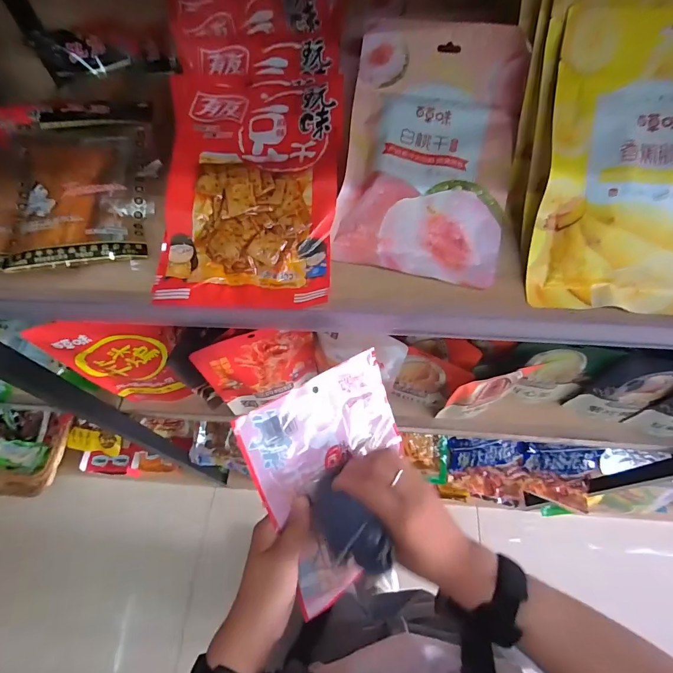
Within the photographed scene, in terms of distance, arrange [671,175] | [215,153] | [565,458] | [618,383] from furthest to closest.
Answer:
[565,458]
[618,383]
[215,153]
[671,175]

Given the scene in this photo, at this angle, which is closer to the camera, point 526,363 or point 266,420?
point 266,420

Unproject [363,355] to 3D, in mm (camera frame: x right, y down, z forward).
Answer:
(29, 19, 395)

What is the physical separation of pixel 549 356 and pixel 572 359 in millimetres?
32

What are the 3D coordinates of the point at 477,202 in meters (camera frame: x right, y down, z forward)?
(0.135, -0.128, 0.363)

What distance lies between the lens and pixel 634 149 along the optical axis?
31.2 centimetres

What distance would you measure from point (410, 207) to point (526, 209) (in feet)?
0.36

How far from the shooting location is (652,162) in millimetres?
312

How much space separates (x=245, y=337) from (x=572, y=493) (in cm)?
83.0

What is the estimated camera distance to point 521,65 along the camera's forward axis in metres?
0.35

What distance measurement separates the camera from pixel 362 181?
38.0 centimetres

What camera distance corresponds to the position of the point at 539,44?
1.064 feet

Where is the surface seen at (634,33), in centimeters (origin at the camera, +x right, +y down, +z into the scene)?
(24.3, -24.7, 30.9)

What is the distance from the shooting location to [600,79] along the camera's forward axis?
0.32 m

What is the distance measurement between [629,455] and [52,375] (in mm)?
1148

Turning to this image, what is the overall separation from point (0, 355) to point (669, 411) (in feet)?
2.91

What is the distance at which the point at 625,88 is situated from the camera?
0.32m

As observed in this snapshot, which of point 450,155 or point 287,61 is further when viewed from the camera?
point 287,61

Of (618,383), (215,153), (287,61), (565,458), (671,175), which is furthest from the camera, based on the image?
(565,458)

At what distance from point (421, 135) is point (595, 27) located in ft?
0.50

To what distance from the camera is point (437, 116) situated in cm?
37.6

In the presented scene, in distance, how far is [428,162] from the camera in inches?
14.59

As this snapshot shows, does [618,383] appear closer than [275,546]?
No
